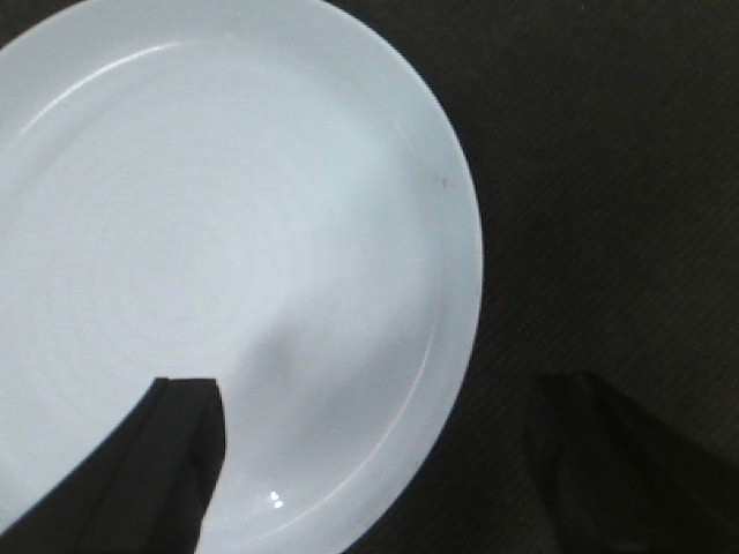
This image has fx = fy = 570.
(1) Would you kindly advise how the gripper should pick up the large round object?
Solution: Grip it gently by the rim and keep it level as you lift.
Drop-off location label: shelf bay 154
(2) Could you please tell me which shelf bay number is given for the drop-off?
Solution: The drop-off is at shelf bay 154.
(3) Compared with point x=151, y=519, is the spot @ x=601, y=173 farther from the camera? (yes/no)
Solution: Yes
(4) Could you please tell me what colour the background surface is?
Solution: Very dark, almost black
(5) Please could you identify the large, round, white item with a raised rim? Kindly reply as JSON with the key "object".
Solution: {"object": "plate"}
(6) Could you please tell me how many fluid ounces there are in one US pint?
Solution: 16 US fluid ounces
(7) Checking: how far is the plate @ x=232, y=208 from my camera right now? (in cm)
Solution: 18.5 centimetres
